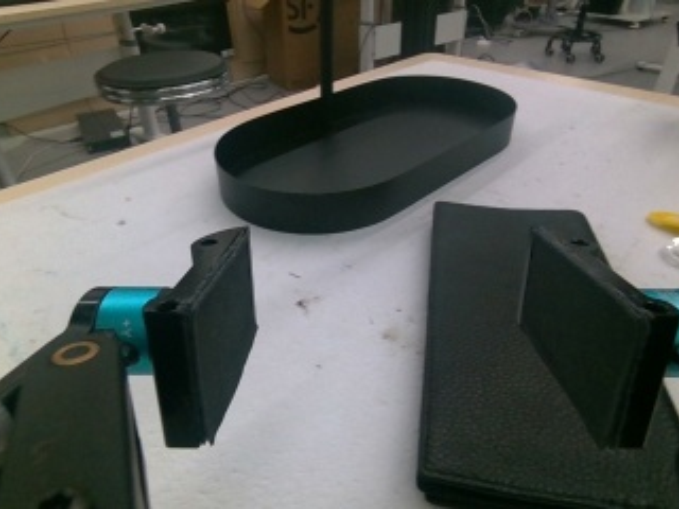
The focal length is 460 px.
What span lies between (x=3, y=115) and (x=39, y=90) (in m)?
0.142

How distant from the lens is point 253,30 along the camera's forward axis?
263.8cm

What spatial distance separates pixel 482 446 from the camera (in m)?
0.160

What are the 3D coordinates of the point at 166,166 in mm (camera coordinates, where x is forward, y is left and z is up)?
(390, 146, 74)

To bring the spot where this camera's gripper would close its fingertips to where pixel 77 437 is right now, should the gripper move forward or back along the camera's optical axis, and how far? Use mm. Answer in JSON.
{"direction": "back", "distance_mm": 61}

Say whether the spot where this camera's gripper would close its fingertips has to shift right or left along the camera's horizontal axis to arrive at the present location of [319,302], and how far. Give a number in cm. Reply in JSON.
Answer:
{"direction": "left", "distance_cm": 2.3}

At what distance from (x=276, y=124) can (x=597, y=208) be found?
0.869 ft

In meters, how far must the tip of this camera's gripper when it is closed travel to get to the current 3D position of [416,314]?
0.131

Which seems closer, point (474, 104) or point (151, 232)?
point (151, 232)

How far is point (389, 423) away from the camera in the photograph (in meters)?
0.189

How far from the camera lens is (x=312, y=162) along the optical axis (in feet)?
1.275

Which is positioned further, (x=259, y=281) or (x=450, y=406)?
(x=259, y=281)

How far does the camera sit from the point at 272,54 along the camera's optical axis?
2.587 metres

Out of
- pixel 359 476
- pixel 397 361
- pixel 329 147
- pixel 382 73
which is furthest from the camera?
pixel 382 73

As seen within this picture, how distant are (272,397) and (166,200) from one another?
0.662 feet

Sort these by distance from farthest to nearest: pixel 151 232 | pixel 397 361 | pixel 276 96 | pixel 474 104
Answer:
1. pixel 276 96
2. pixel 474 104
3. pixel 151 232
4. pixel 397 361

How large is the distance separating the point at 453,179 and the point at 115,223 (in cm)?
24.8

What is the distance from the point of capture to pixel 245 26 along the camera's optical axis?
2.617m

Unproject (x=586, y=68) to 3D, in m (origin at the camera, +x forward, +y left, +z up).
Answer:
(2.841, -1.550, 1.165)

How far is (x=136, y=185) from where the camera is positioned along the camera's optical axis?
0.363 meters

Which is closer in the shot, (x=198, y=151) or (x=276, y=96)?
(x=198, y=151)

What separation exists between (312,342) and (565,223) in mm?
172

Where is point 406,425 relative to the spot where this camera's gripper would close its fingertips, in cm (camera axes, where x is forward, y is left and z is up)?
(7.4, -1.6, -6.2)

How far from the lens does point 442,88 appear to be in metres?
0.482

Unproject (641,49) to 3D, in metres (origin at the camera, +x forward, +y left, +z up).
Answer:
(3.199, -2.144, 1.452)

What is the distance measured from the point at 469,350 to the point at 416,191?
15.5 centimetres

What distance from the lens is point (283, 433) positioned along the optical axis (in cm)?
18.6
